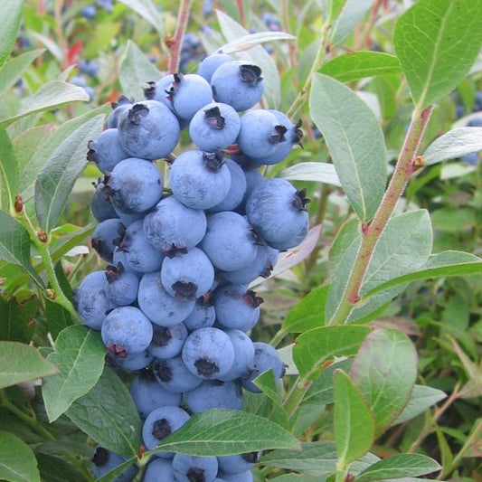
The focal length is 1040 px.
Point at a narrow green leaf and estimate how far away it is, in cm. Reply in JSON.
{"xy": [351, 142], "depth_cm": 18.0}
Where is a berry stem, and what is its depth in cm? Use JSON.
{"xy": [383, 212], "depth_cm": 17.5}
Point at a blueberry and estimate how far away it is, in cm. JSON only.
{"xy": [278, 213], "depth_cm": 17.3}
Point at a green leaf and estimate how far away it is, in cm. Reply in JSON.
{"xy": [228, 435], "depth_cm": 17.3}
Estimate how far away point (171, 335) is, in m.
0.178
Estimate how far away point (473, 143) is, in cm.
17.5
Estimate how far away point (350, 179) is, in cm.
17.9
